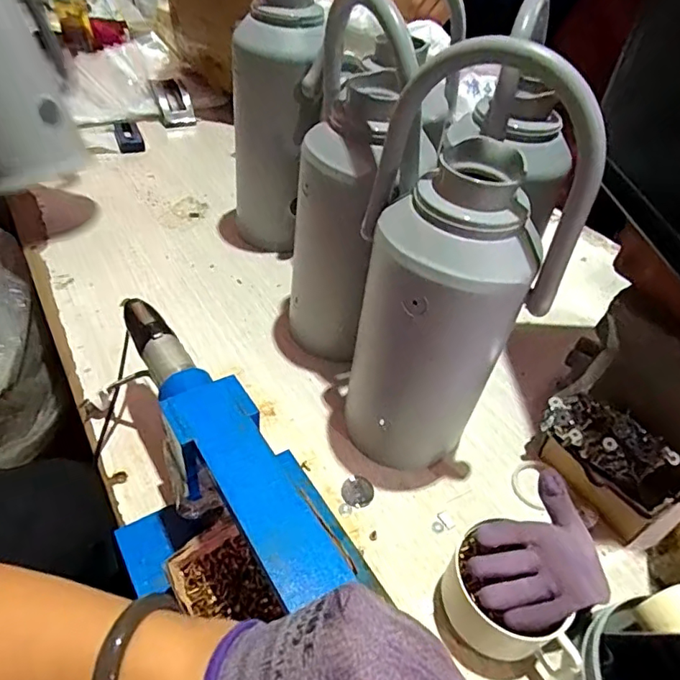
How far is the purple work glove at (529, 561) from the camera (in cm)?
47.3
